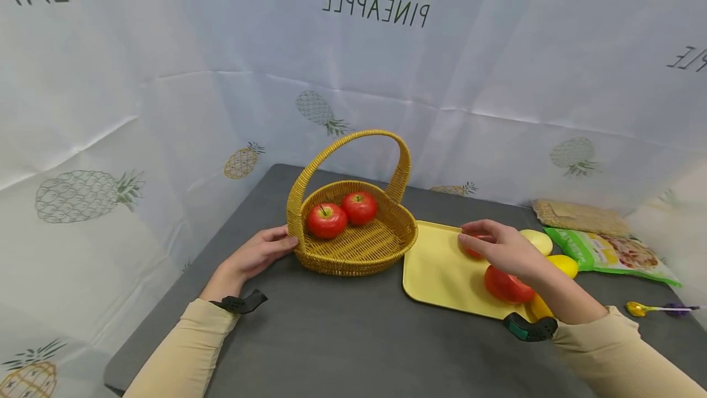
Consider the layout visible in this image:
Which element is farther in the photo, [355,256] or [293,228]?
[355,256]

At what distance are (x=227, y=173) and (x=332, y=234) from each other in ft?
1.333

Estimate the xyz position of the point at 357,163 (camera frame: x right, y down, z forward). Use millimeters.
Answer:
(9, -111, 721)

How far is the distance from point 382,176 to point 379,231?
0.200 meters

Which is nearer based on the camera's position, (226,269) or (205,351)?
(205,351)

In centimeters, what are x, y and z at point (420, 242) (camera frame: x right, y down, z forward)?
(15.2, 11.0, 57.9)

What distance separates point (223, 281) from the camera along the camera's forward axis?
16.08 inches

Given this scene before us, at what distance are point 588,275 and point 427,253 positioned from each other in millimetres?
360

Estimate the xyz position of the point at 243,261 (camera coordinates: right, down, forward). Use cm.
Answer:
(-18.3, 11.5, 41.9)

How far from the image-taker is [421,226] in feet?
2.059

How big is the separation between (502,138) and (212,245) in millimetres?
697

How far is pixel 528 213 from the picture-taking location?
70.8cm

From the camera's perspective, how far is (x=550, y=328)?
1.042 feet

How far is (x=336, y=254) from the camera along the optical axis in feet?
1.773

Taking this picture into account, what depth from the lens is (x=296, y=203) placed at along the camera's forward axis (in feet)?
1.227

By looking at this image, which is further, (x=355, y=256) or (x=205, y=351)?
(x=355, y=256)

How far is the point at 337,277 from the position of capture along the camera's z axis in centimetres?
51.0

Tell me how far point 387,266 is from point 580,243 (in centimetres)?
46.6

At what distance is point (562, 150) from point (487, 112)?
0.739 ft

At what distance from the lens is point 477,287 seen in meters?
0.507

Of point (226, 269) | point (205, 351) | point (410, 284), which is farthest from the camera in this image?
point (410, 284)

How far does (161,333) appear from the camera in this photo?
0.392 metres

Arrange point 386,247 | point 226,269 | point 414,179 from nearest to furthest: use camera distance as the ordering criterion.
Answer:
point 226,269 → point 386,247 → point 414,179
